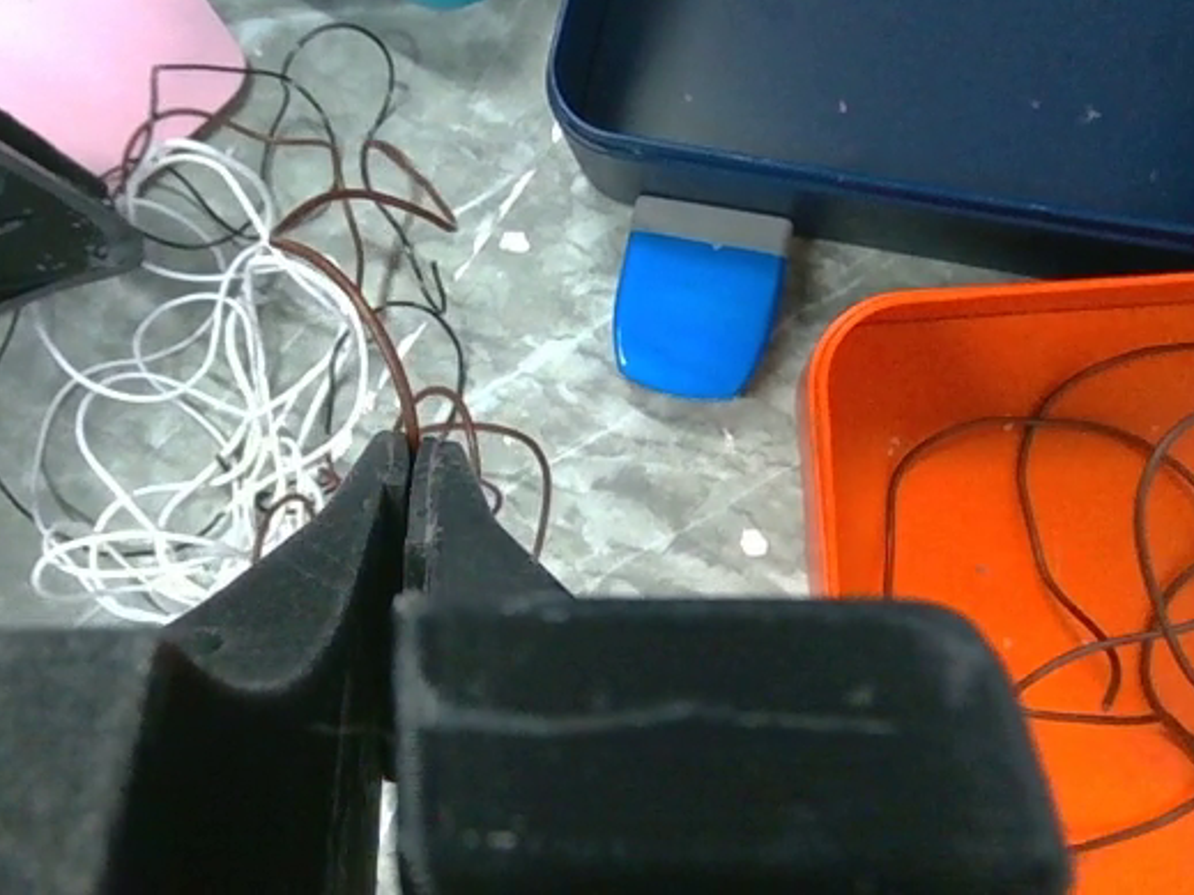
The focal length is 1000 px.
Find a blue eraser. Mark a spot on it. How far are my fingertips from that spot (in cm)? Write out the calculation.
Where the fingertips would meet: at (420, 463), depth ~ 14.9 cm
Blue eraser: at (702, 274), depth ~ 27.0 cm
Forward = object depth - fingertip depth = 27.0 - 14.9 = 12.1 cm
Right of the fingertips ~ 7.2 cm
Down from the fingertips ~ -3.6 cm
Total distance = sqrt(forward**2 + right**2 + down**2) = sqrt(12.1**2 + 7.2**2 + (-3.6)**2) = 14.5 cm
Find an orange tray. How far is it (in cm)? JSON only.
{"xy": [932, 360], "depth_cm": 26.9}
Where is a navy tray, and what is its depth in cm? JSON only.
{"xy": [999, 31], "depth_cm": 27.7}
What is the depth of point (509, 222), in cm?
31.0
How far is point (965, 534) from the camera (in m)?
0.26
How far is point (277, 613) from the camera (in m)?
0.08
